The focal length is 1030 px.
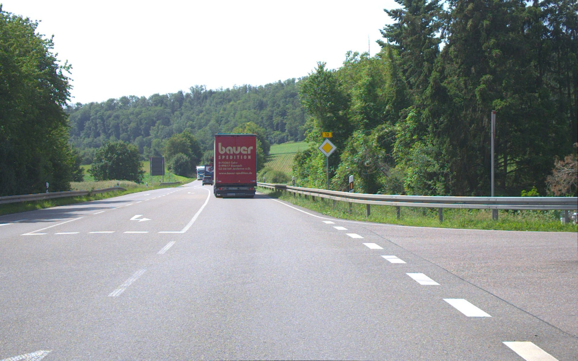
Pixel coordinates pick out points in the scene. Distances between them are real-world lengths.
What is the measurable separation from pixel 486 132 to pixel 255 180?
2242 cm

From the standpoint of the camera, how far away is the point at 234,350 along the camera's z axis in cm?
846

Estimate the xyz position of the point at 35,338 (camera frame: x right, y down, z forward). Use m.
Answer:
(-2.19, 1.40, 8.98)

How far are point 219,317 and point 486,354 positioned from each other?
3.05 meters

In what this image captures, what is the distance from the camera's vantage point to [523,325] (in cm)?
987

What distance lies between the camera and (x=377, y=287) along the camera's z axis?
1285cm

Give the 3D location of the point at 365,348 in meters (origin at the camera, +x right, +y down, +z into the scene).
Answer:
(0.65, 1.42, 8.53)

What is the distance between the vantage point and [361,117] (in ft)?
227

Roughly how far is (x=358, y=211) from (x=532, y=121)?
491 inches

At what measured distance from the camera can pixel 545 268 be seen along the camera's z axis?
607 inches

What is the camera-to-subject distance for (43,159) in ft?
202

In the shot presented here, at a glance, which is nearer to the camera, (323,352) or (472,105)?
(323,352)

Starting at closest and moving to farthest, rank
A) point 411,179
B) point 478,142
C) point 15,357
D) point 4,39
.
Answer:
point 15,357
point 478,142
point 4,39
point 411,179

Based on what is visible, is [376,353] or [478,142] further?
[478,142]

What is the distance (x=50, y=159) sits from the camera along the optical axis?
62191 millimetres

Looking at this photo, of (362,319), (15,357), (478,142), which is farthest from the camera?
(478,142)

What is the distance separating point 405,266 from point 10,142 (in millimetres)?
36321

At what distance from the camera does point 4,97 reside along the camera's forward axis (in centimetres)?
4465

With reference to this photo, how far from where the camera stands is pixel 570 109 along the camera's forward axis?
1886 inches

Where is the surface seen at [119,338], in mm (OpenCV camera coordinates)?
(-1482, 1419, 9126)

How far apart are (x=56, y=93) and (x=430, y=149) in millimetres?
24840

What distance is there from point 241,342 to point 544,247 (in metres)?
12.1

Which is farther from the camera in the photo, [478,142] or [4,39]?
[4,39]
